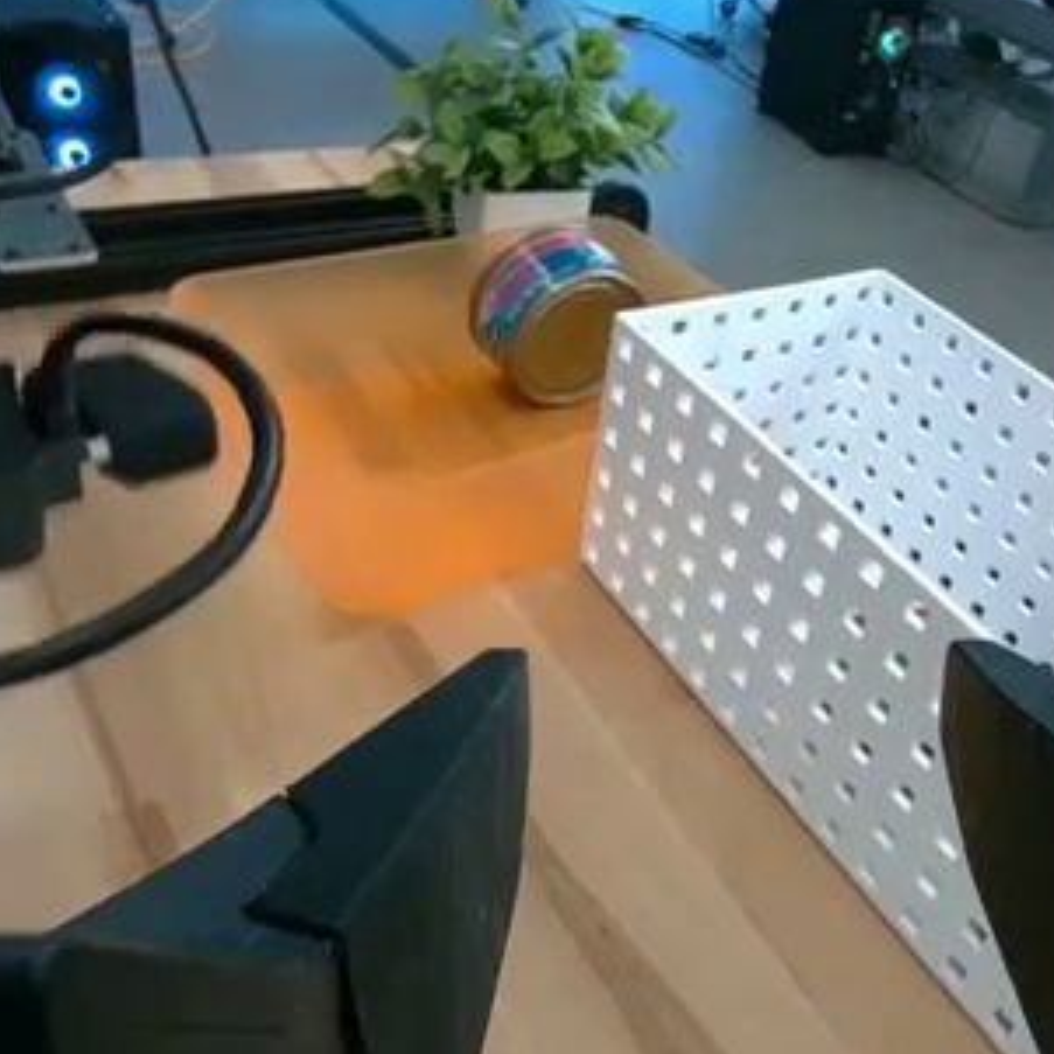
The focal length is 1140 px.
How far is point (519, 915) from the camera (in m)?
0.359
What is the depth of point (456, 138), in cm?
61.0
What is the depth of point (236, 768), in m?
0.388
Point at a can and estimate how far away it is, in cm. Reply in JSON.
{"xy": [555, 288], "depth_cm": 55.5}
